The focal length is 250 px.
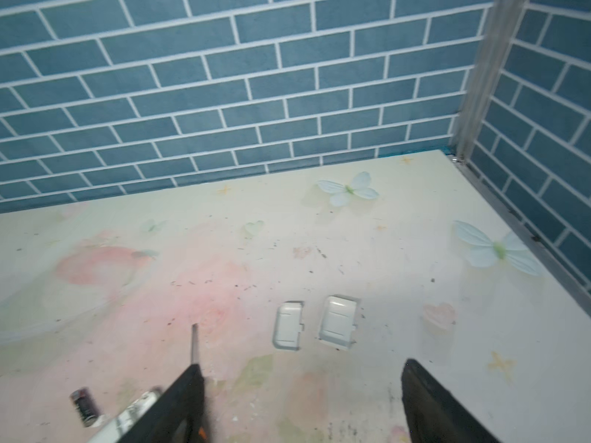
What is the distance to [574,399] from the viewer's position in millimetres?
221

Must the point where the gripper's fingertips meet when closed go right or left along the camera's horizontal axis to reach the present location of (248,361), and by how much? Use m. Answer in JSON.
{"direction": "left", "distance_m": 0.054}

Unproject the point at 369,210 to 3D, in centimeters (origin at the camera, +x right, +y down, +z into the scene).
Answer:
(12.8, -1.7, 42.9)

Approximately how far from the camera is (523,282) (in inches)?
12.06

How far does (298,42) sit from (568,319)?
509 millimetres

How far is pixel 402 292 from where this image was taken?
0.316 meters

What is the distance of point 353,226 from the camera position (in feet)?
1.338

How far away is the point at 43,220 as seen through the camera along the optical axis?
53.5 centimetres

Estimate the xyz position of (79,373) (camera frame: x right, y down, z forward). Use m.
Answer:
(-0.260, 0.172, 0.298)

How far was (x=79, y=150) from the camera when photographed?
0.533 metres

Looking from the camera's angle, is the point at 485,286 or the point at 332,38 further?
the point at 332,38

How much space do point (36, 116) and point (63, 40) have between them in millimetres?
163

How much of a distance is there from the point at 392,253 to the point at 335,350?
0.520 ft

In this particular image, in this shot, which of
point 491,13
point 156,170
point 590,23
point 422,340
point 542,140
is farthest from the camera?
point 156,170

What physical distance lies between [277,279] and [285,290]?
0.84 inches

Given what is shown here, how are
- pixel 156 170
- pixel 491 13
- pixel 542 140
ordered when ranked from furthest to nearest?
1. pixel 156 170
2. pixel 491 13
3. pixel 542 140

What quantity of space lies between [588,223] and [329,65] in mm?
436

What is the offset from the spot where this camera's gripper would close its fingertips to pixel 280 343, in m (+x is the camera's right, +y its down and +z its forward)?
(-0.017, 0.081, 0.198)

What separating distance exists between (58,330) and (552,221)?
0.731 metres

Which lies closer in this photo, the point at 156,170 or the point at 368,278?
the point at 368,278

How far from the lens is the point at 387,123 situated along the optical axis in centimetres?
52.7

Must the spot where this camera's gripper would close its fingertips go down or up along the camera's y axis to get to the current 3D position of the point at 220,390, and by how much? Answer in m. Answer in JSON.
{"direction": "down", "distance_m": 0.117}

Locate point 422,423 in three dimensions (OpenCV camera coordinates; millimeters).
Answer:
(39, 58, 74)

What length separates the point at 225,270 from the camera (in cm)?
37.9

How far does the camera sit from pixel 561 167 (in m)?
0.352

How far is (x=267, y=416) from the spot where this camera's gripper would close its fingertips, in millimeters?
200
